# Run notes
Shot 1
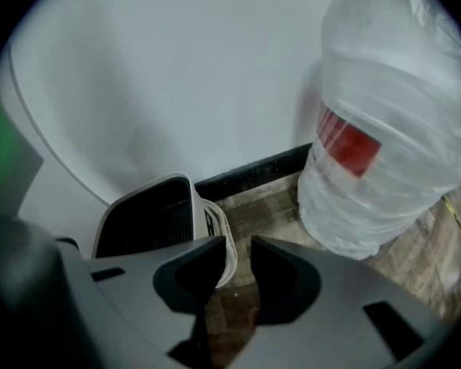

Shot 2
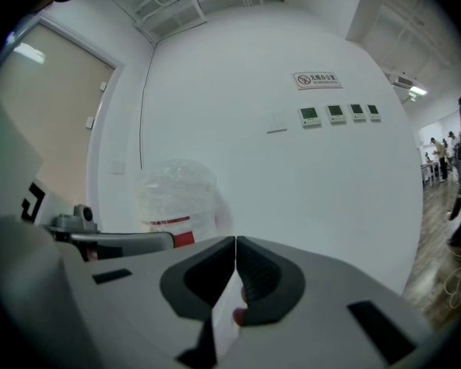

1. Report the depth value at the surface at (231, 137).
The surface at (231, 137) sits about 18.9 inches away.
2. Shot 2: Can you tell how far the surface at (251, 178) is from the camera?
About 18.1 inches from the camera.
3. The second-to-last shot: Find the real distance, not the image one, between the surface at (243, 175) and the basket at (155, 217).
Roughly 10.2 inches.
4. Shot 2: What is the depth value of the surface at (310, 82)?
14.7 inches from the camera.
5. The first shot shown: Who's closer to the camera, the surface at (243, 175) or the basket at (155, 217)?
The closer one is the basket at (155, 217).
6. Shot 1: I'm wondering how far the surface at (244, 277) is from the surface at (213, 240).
10.2 inches
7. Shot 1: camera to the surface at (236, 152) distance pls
Somewhere near 11.0 inches.
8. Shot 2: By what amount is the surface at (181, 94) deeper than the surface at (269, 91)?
Approximately 5.3 inches.
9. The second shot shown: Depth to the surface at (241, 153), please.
18.5 inches from the camera.
